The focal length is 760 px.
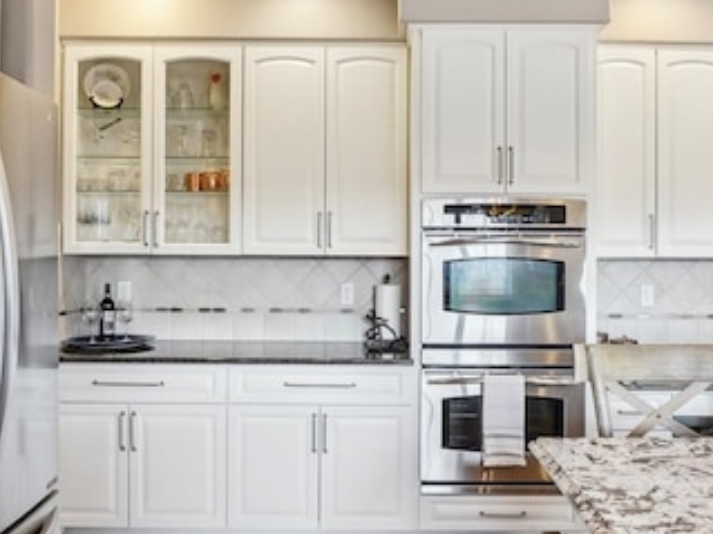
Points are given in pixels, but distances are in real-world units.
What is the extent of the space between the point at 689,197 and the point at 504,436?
1.49 meters

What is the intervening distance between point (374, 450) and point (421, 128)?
1.46 metres

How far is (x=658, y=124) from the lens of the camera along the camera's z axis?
3654 millimetres

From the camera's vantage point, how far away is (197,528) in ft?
11.3

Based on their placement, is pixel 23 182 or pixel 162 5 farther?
pixel 162 5

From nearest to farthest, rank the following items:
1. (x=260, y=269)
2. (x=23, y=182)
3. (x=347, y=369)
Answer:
(x=23, y=182) < (x=347, y=369) < (x=260, y=269)

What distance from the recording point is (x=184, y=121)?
3.85 m

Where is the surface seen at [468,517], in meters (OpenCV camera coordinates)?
(0.50, 1.12, 3.39)

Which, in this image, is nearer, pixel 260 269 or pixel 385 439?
pixel 385 439

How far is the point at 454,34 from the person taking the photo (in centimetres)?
344

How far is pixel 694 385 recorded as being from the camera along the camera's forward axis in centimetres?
194

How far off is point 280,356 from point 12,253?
1.88m

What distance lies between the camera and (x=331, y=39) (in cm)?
375

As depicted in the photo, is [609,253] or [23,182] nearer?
[23,182]

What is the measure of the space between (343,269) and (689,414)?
1807 mm

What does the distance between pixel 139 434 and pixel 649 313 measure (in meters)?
2.57

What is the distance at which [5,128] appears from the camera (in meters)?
1.76

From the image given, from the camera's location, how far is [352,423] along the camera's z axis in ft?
11.2

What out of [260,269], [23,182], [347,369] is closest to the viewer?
[23,182]

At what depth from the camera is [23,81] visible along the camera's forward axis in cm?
215

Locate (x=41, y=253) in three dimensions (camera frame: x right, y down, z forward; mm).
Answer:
(-781, -34, 1939)

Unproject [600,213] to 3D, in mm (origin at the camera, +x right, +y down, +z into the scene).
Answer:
(1182, -260, 3623)

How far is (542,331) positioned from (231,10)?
2177 mm
